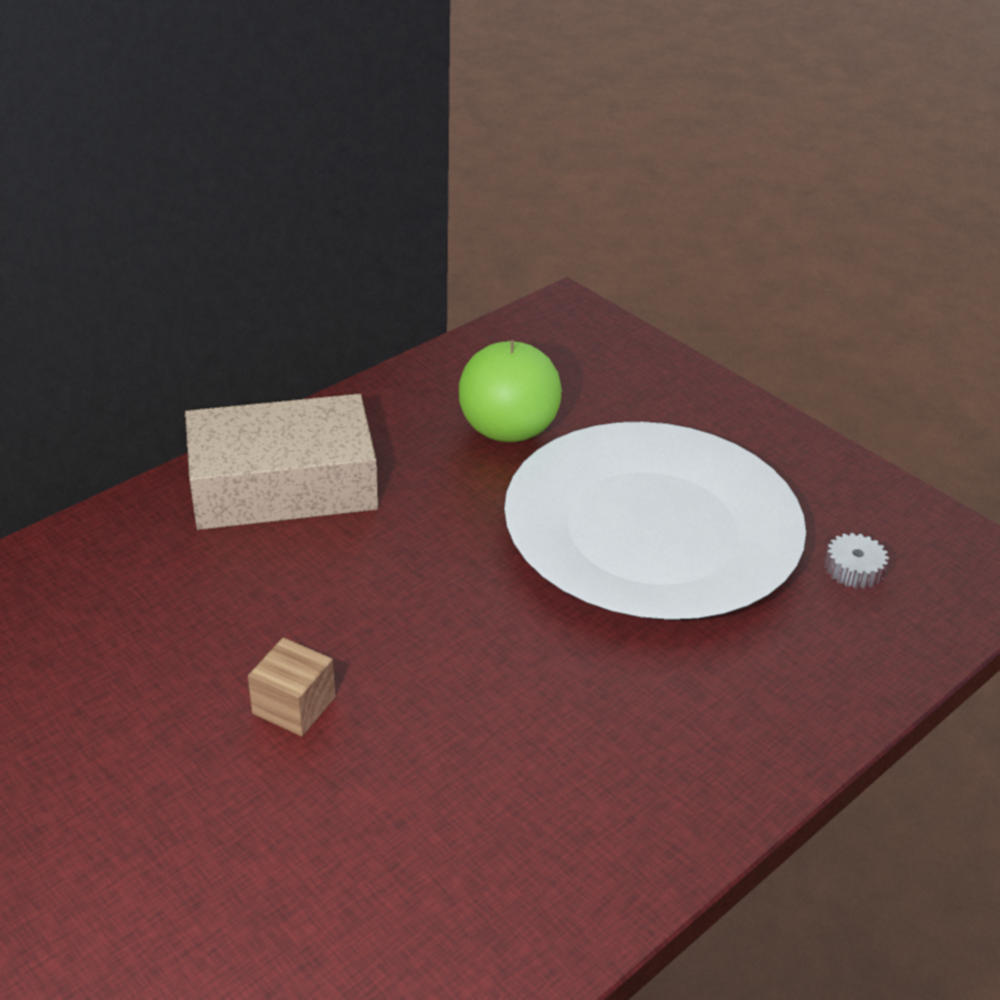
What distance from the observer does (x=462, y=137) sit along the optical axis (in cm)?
296.3

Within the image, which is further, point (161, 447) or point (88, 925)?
point (161, 447)

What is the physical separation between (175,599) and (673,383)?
1.477 ft

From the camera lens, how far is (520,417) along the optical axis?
102.2cm

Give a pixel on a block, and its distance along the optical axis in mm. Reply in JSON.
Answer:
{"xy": [292, 686], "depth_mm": 816}

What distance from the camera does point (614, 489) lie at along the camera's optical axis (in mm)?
1018

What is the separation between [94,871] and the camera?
0.756 metres

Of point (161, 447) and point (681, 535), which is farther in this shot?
point (161, 447)

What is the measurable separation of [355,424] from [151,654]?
227 millimetres

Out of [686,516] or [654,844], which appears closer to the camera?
[654,844]

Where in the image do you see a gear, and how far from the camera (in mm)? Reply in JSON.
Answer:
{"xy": [856, 561], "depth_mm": 950}

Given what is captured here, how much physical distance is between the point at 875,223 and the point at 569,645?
206.4 cm

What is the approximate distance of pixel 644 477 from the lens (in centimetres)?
103.0

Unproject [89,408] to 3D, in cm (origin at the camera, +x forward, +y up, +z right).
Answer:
(118.7, 7.9, -35.6)

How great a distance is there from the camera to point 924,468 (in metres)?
2.129

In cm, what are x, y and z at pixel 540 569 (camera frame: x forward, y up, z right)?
(93.0, -4.7, 2.8)

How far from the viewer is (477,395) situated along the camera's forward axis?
1.024 meters

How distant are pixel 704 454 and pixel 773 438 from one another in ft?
0.240

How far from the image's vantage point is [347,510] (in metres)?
0.992
